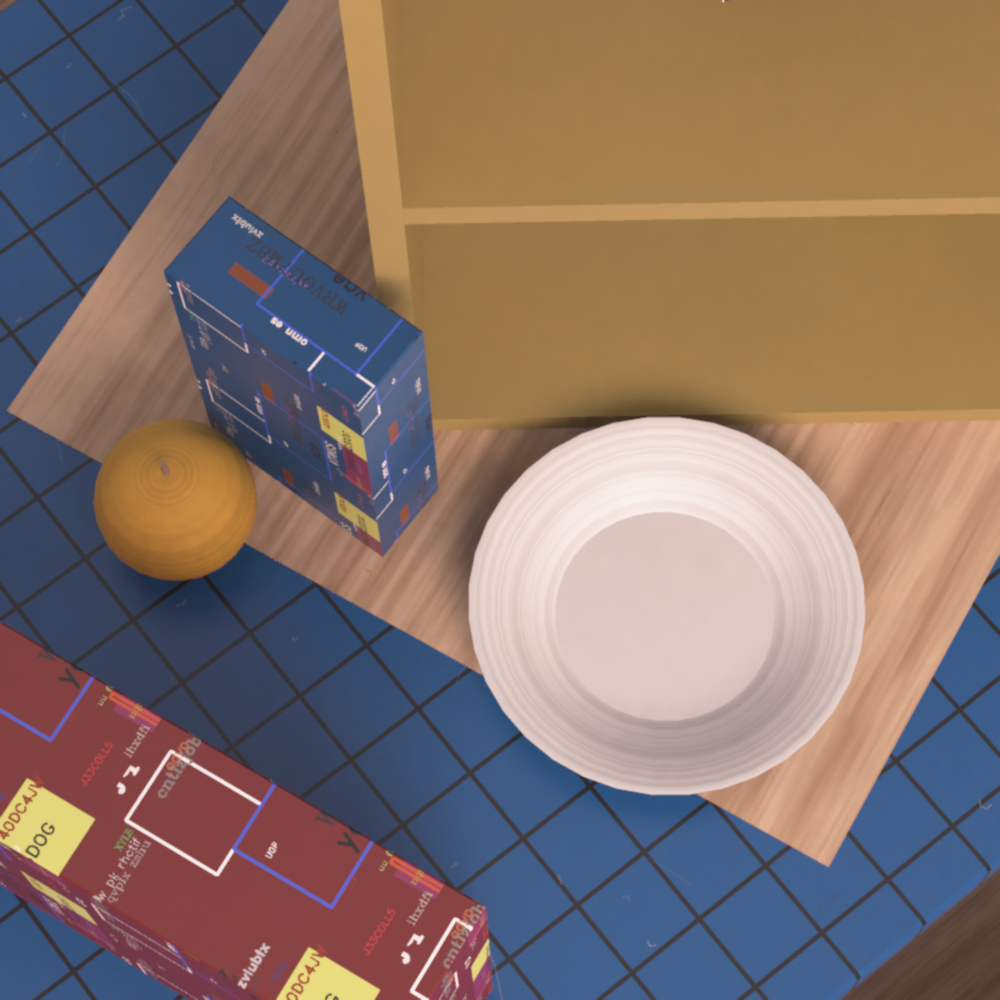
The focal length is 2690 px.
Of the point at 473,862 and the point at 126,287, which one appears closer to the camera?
the point at 473,862

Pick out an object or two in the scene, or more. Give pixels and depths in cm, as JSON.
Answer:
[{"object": "box", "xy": [307, 374], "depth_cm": 93.2}]

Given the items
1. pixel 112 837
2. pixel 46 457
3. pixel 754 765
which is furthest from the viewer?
pixel 46 457

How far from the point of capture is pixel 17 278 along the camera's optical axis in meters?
1.120

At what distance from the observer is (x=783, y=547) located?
106.5 cm

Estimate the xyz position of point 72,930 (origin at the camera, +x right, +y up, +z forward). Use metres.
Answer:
(-0.163, -0.164, 1.027)

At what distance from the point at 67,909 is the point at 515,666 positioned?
19.7 centimetres

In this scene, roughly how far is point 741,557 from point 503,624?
10.0 centimetres

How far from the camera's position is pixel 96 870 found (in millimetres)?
876

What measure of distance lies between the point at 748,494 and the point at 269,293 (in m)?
0.232

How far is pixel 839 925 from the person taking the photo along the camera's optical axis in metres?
1.024

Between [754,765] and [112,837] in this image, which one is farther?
[754,765]

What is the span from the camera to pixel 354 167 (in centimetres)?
113.5

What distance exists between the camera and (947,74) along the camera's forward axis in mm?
917

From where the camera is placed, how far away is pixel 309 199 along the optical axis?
113.0cm

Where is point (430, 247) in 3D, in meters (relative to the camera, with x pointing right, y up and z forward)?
(-0.029, 0.104, 1.109)

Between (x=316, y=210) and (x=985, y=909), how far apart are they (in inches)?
35.77

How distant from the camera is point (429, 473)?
1.058 meters
